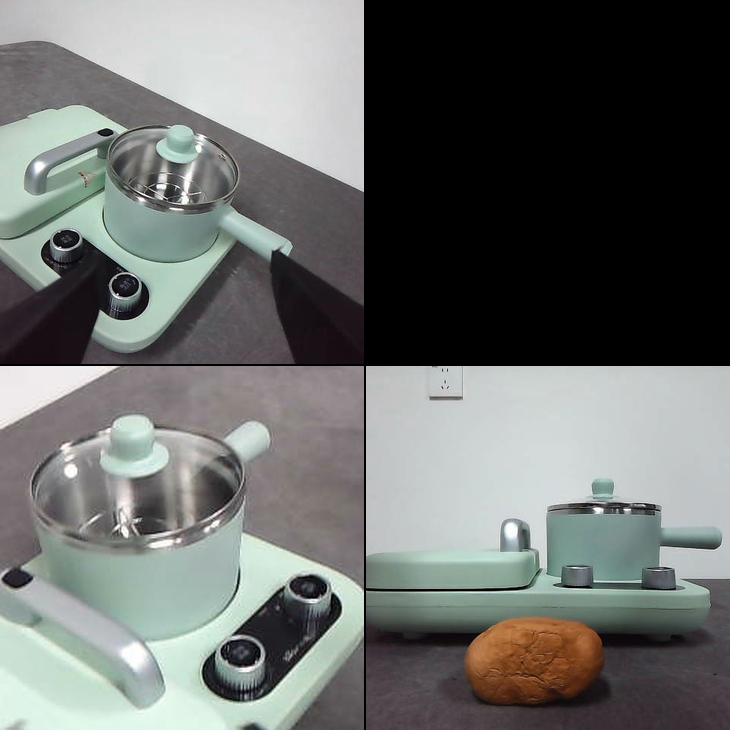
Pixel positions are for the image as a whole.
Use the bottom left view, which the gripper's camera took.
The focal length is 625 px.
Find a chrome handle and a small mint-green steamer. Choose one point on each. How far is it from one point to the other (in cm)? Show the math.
Chrome handle: pixel (79, 634), depth ≈ 37.6 cm
Small mint-green steamer: pixel (143, 561), depth ≈ 40.7 cm
Gap across the image ≈ 6.0 cm
Depth gap = 40.7 − 37.6 = 3.1 cm
Straight-line distance = √(gap across the image² + depth gap²) = √(6.0² + 3.1²) = 6.8 cm
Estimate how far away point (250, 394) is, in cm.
87.0
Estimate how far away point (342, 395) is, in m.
0.842
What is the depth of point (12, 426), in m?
0.864
